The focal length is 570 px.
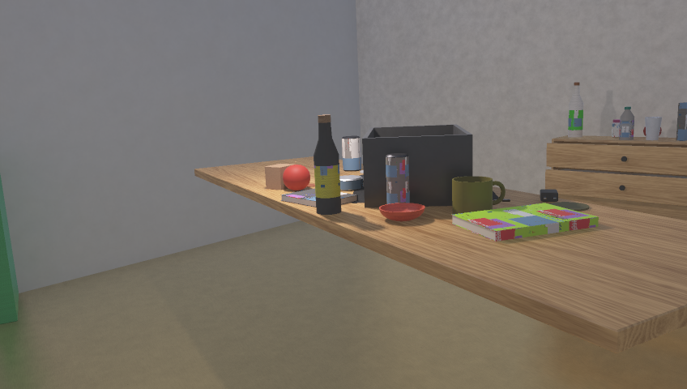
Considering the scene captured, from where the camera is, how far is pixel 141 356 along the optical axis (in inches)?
91.45

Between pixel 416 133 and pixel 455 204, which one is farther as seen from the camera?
pixel 416 133

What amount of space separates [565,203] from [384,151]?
439mm

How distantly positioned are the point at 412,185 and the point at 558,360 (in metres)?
1.199

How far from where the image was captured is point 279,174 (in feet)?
5.537

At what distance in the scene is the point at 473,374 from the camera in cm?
206.2

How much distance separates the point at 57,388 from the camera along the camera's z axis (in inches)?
82.51

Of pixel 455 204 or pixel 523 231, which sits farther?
pixel 455 204

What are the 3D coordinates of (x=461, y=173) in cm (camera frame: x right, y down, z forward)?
(28.1, -5.1, 135.0)

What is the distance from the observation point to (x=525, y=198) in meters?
1.413

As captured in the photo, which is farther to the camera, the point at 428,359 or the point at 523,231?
the point at 428,359

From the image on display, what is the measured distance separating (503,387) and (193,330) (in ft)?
4.510

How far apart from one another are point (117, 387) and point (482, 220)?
1.601 meters

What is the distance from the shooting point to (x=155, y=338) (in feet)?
8.193

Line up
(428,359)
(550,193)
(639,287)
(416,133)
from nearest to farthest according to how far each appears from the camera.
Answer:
1. (639,287)
2. (550,193)
3. (416,133)
4. (428,359)

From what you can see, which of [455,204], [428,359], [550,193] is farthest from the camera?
[428,359]

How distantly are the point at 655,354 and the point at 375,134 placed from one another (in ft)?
4.637

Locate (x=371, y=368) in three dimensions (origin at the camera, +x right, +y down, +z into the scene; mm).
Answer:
(106, 657, 2144)

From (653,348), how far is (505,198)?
127.1cm

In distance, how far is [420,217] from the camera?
49.65 inches

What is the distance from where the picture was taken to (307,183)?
166.4 centimetres

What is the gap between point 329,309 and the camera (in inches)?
108.01

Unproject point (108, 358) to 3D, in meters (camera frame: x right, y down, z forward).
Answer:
(-0.964, 0.672, 2.321)
